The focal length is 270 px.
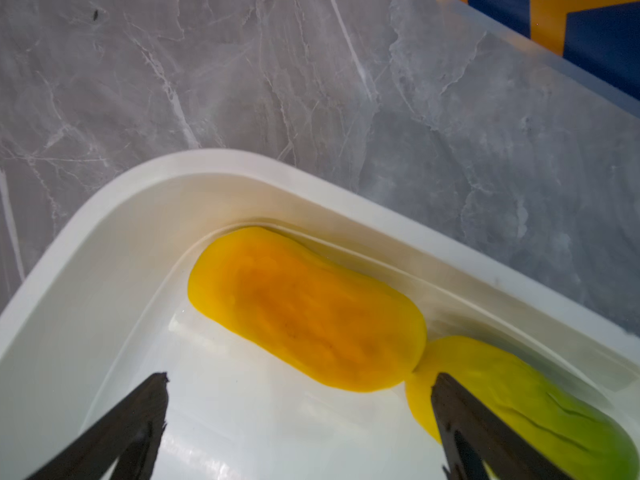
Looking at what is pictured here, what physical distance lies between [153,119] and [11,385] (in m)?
0.149

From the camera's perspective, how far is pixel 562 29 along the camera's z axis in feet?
0.674

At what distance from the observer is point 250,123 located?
179 mm

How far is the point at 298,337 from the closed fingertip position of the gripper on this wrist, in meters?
0.036

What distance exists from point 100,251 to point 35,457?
3.85 inches

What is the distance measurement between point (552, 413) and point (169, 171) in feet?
0.667

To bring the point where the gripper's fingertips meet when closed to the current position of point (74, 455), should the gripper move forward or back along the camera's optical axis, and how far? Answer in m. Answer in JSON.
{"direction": "back", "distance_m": 0.039}

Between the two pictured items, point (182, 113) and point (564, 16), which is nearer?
point (182, 113)

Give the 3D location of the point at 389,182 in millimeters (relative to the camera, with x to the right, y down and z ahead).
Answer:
(46, -37, 187)

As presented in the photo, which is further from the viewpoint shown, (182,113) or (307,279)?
(182,113)

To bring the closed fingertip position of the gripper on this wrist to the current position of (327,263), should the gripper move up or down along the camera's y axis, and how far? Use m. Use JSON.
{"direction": "up", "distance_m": 0.037}

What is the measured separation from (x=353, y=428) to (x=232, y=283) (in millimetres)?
120

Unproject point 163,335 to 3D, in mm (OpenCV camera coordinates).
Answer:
(-101, 57, 166)

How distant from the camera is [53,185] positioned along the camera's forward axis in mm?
162

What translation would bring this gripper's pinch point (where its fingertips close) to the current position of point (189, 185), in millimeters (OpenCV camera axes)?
(-48, -70, 12)

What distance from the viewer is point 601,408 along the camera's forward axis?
157 millimetres

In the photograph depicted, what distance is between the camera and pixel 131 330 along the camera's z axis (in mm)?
156

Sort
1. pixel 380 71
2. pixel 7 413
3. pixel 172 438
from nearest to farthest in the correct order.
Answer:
1. pixel 7 413
2. pixel 172 438
3. pixel 380 71

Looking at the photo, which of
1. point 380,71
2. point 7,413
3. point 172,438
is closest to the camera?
point 7,413

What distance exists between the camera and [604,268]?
197 mm

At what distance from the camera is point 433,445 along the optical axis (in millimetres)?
181

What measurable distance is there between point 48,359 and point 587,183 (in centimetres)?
32.8

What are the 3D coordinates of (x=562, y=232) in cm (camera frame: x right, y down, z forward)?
(16.4, -0.5, 19.7)

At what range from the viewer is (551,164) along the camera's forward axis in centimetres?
20.3

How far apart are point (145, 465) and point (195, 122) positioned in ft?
0.559

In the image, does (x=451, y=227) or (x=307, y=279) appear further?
(x=451, y=227)

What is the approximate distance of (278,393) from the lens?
17.2 centimetres
